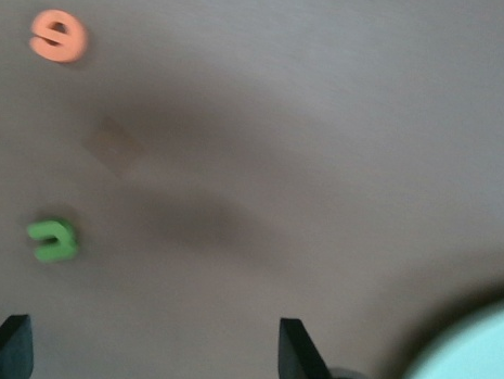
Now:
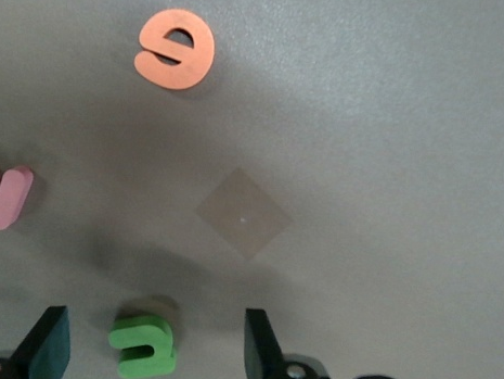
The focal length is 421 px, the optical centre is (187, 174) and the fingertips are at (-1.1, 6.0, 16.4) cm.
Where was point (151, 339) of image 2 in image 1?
[56, 233]
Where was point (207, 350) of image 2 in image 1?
[99, 237]
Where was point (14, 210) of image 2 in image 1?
out of view
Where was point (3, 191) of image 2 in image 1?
out of view
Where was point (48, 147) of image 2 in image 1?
out of view
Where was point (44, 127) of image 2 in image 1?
out of view
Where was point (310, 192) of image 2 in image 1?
[156, 130]
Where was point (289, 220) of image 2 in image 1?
[144, 149]
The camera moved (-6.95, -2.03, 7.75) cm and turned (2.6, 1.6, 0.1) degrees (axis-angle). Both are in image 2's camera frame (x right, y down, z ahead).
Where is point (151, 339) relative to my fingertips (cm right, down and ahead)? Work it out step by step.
Same point in image 1: (56, 233)
Lens distortion: small
Corrected for the turn = (56, 233) rotated by (-2.6, -1.6, -0.1) degrees = (42, 253)
Disparity in x = 42 - 151 = -109 px
Pixels from centre = 42 - 187 = -145 px
Depth = (focal length * move right - pixels from centre * move ahead) / disparity = (421 * (-6.95) - (-145) * 7.75) / (-109) = (-2925.95 - (-1123.75)) / (-109) = -1802.2 / (-109) = 16.5 cm
Right of the camera = (x - centre x) * depth / focal length = (151 - 187) * 16.5 / 421 = -1.4 cm
Down from the camera = (y - centre y) * depth / focal length = (339 - 174) * 16.5 / 421 = 6.5 cm
Offset = (right, down, depth) - fingertips = (-1.4, 6.5, 16.5) - (-1.1, 6.0, 16.4) = (-0.3, 0.5, 0.1) cm
Would the fingertips close on that exact spot? yes
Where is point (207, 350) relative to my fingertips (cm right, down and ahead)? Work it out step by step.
Same point in image 1: (99, 237)
Lens distortion: small
Corrected for the turn = (99, 237) rotated by (-2.6, -1.6, -0.1) degrees = (86, 257)
Disparity in x = 86 - 207 = -121 px
Pixels from centre = 86 - 187 = -101 px
Depth = (focal length * move right - pixels from centre * move ahead) / disparity = (421 * (-6.95) - (-101) * 7.75) / (-121) = (-2925.95 - (-782.75)) / (-121) = -2143.2 / (-121) = 17.7 cm
Right of the camera = (x - centre x) * depth / focal length = (207 - 187) * 17.7 / 421 = 0.8 cm
Down from the camera = (y - centre y) * depth / focal length = (350 - 174) * 17.7 / 421 = 7.4 cm
Offset = (right, down, depth) - fingertips = (0.8, 7.4, 17.7) - (-1.1, 6.0, 16.4) = (1.9, 1.4, 1.3) cm
Would the fingertips close on that exact spot? maybe
